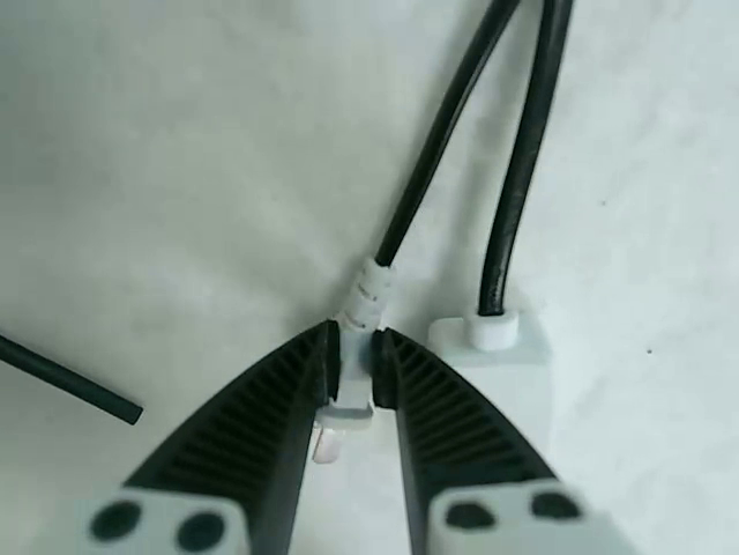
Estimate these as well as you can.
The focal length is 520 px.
Would you say the small white two-prong plug located at [350, 396] is behind the spot at pixel [470, 38], depth-wise, from the camera's view? Answer yes or no.
Yes.
How far into the scene is the spot at pixel [694, 224], counting from the camera?
About 10.9 centimetres.
Depth-wise, which is further back, the spot at pixel [237, 264] or the spot at pixel [729, 72]?
The spot at pixel [237, 264].
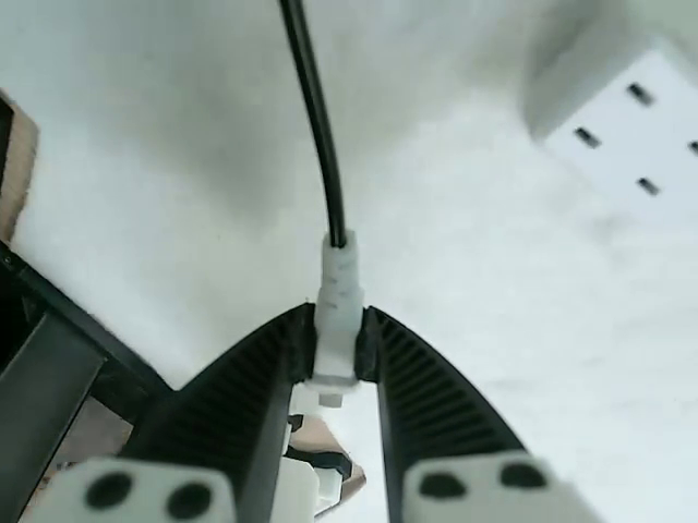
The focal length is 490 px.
Would you say the plug located at [339, 281] is behind the spot at pixel [152, 338], depth-wise, from the camera's view? Answer yes or no.
No.
How far into the scene is the outlet socket located at [624, 100], counting from the camera?
About 10.3 centimetres.
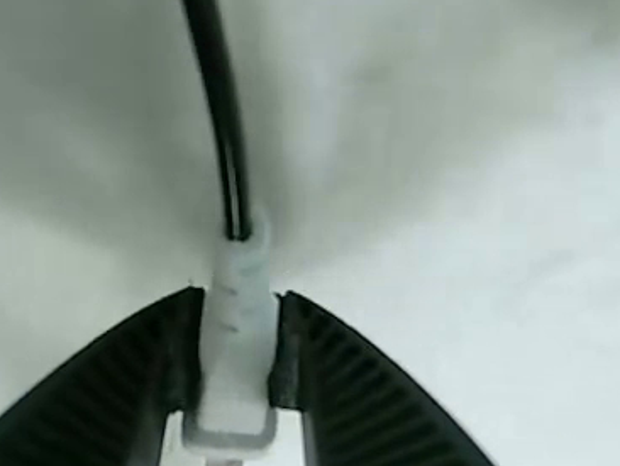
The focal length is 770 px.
Would you say the spot at pixel [116, 312] is behind the spot at pixel [94, 112], depth-wise, from the camera's view? Answer yes or no.
Yes.
How far into the scene is the small white plug located at [236, 349], counting from the camera?
About 12.1 centimetres.
